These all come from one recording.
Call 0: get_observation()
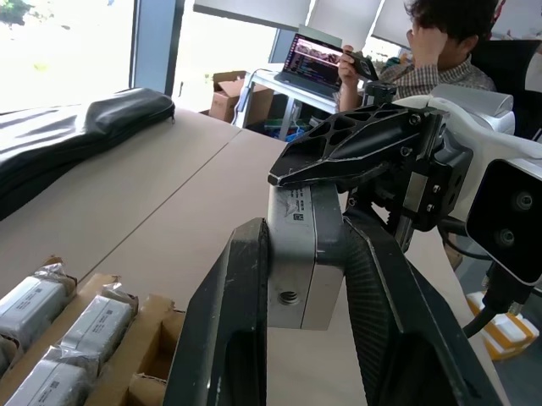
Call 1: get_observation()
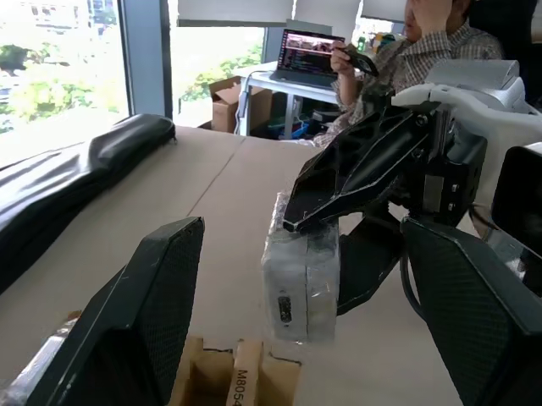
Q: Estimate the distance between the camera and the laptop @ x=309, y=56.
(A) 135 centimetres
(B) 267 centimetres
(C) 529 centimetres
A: (A)
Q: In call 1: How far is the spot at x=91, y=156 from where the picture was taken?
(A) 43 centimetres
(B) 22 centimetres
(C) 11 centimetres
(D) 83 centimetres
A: (A)
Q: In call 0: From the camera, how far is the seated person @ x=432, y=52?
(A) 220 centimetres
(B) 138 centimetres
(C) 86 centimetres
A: (C)
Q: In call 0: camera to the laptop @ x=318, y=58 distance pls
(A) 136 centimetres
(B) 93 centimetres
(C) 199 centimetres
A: (A)
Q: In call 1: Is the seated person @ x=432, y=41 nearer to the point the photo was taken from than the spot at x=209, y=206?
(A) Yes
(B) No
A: (B)
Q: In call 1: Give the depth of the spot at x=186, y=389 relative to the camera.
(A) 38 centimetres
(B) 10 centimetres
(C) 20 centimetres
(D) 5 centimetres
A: (C)
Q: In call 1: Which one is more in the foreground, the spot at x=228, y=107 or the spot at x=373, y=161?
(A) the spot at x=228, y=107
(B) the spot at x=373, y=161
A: (B)
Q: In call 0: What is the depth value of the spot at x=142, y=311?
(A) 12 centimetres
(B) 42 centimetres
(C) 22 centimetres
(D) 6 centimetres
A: (C)
